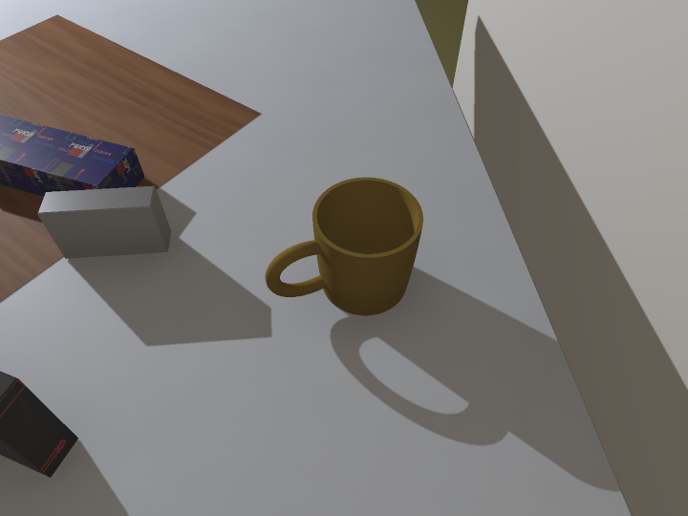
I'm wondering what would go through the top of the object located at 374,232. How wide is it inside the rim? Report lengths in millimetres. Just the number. 68
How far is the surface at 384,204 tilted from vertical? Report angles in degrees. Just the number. 2
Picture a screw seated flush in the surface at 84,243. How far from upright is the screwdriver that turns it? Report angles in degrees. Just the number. 90
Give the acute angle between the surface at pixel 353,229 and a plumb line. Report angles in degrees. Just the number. 4
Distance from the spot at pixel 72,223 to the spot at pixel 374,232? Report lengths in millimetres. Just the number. 226
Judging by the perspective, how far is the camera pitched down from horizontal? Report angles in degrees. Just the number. 51
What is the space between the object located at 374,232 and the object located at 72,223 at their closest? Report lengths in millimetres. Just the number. 104
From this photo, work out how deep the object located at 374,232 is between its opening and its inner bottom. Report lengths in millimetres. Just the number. 65
